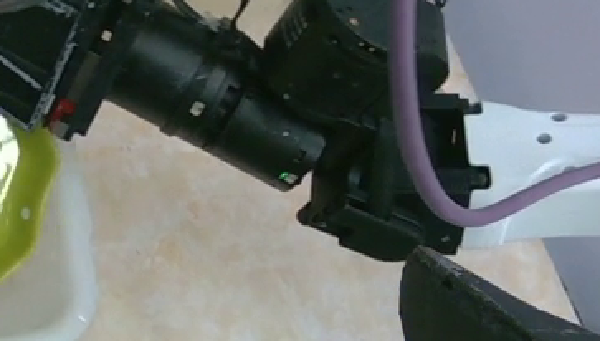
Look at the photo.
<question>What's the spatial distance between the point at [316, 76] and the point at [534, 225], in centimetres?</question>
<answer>14.2 centimetres</answer>
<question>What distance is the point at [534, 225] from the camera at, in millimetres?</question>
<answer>372 millimetres</answer>
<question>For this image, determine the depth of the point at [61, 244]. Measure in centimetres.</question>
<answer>38.0 centimetres</answer>
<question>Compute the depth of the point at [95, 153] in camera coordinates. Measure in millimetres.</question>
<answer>541 millimetres</answer>
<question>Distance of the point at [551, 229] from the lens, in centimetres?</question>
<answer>37.4 centimetres</answer>
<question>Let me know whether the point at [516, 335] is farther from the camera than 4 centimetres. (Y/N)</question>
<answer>Y</answer>
